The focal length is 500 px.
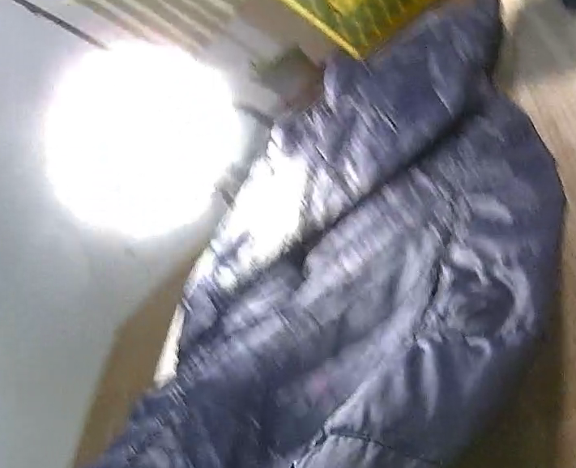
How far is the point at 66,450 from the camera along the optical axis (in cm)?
244.0

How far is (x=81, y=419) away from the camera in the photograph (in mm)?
2552

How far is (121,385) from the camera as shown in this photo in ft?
7.422

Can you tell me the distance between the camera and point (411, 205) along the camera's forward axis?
0.372 m

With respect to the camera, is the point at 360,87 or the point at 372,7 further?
the point at 372,7

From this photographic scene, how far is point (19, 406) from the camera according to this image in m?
2.375

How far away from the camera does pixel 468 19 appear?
0.470 metres

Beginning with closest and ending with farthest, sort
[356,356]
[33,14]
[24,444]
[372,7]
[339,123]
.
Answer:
[356,356], [339,123], [372,7], [33,14], [24,444]

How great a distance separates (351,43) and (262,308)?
843mm

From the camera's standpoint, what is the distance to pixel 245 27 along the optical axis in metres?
1.268

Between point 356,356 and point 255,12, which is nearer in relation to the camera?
point 356,356

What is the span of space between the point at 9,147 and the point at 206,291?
6.359 feet

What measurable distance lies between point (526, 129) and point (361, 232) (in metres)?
0.159

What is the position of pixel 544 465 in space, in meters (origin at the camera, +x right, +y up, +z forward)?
(0.114, -0.096, 0.183)

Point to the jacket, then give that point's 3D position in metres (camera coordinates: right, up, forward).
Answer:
(366, 317), at (0.053, -0.056, 0.334)

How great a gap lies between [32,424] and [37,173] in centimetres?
135.3

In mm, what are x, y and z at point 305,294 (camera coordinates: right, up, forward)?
(14, -50, 419)

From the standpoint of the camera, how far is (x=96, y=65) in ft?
4.446
